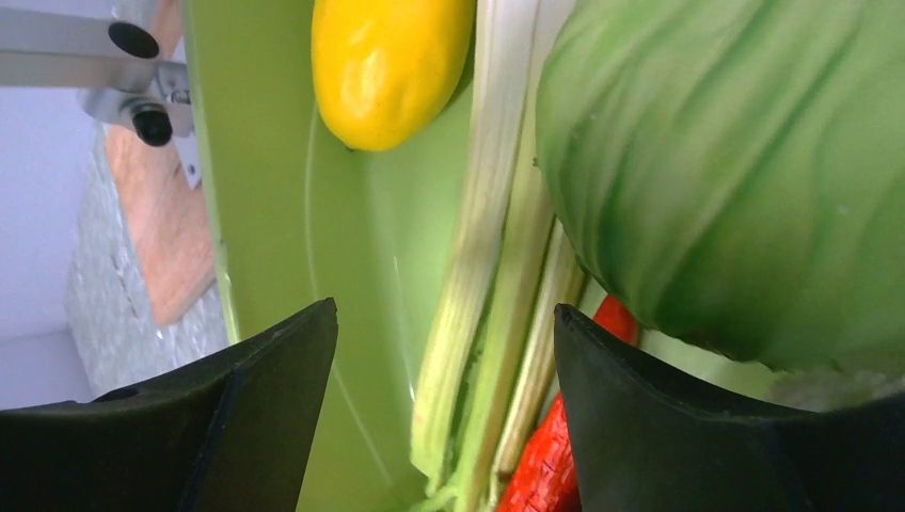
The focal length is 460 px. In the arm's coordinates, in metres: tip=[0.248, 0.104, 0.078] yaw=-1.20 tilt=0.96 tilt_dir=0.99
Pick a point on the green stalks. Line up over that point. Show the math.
Green stalks: at (478, 267)
Where the gripper would land: (499, 295)
Gap right in the picture ≈ -0.007 m
Gap up in the picture ≈ 0.010 m
Picture right, in the arm's axes = (cos(yaw), sin(yaw)) = (cos(-1.20), sin(-1.20)) = (0.362, -0.932)
Picture up, in the arm's axes = (-sin(yaw), cos(yaw)) = (0.932, 0.362)
Move = gap right * picture right + gap up * picture up = -0.007 * (0.362, -0.932) + 0.010 * (0.932, 0.362) = (0.007, 0.010) m
New position = tip + move = (0.248, 0.104) + (0.007, 0.010) = (0.255, 0.114) m
Length of the move = sqrt(0.007^2 + 0.010^2) = 0.012 m
Lined up before moving (within 0.02 m)? 0.012 < 0.02, so yes
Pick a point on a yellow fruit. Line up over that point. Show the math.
Yellow fruit: at (390, 64)
Where the gripper would land: (499, 295)
Gap right in the picture ≈ -0.037 m
Gap up in the picture ≈ 0.084 m
Picture right, in the arm's axes = (cos(yaw), sin(yaw)) = (cos(-1.20), sin(-1.20)) = (0.362, -0.932)
Picture up, in the arm's axes = (-sin(yaw), cos(yaw)) = (0.932, 0.362)
Move = gap right * picture right + gap up * picture up = -0.037 * (0.362, -0.932) + 0.084 * (0.932, 0.362) = (0.065, 0.065) m
New position = tip + move = (0.248, 0.104) + (0.065, 0.065) = (0.313, 0.169) m
Length of the move = sqrt(0.065^2 + 0.065^2) = 0.092 m
Lined up before moving (within 0.02 m)? 0.092 >= 0.02, so no
